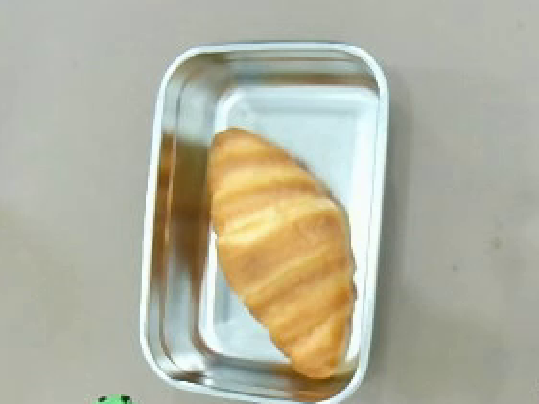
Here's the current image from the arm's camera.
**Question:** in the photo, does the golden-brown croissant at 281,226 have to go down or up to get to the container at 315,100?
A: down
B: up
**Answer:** B

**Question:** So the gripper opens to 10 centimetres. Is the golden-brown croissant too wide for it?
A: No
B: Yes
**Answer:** A

